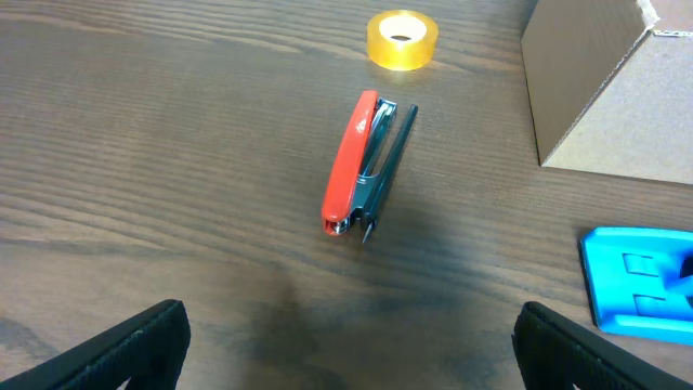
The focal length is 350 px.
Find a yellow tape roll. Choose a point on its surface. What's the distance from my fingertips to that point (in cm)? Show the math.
Where the fingertips would meet: at (346, 320), depth: about 9.5 cm
Yellow tape roll: at (403, 30), depth: about 28.2 cm
Ahead = object depth - fingertip depth = 28.2 - 9.5 = 18.7 cm
Right of the fingertips: about 4.4 cm
Down from the fingertips: about -16.6 cm
Straight-line distance = sqrt(ahead^2 + right^2 + down^2) = sqrt(18.7^2 + 4.4^2 + (-16.6)^2) = 25.4 cm
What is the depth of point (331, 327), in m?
0.177
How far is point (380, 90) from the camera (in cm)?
26.4
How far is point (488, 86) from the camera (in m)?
0.267
